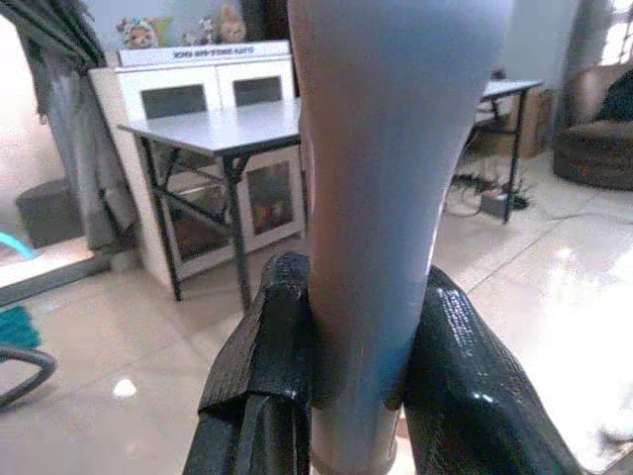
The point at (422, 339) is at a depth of 71 millimetres.
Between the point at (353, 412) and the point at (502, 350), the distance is 31 millimetres.
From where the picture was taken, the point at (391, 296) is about 60 millimetres away.
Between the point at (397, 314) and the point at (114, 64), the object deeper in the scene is the point at (114, 64).
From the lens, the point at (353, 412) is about 76 millimetres away.
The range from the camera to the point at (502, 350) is 79 millimetres.
